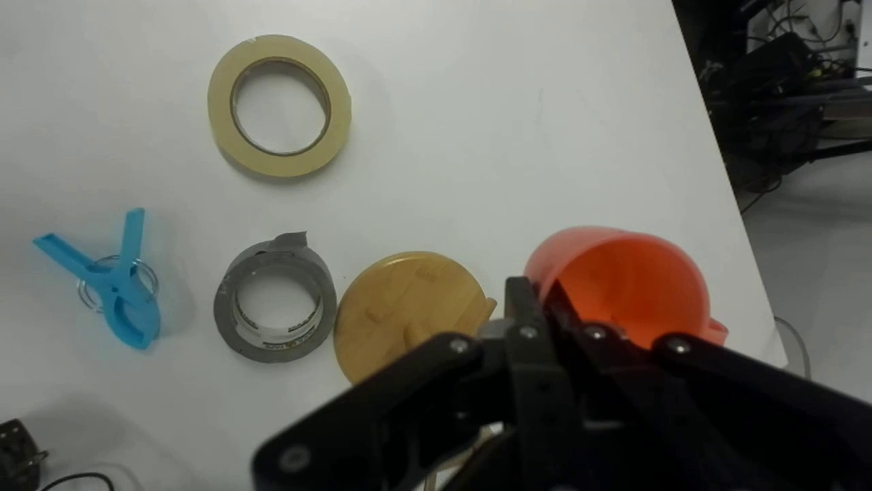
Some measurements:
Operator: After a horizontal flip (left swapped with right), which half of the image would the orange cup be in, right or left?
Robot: left
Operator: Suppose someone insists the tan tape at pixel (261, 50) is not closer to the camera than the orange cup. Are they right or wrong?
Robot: right
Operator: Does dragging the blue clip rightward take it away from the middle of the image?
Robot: no
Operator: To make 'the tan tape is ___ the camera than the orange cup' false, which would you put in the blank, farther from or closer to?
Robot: closer to
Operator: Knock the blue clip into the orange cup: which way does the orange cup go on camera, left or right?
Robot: right
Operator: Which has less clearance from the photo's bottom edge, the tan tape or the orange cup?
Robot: the orange cup
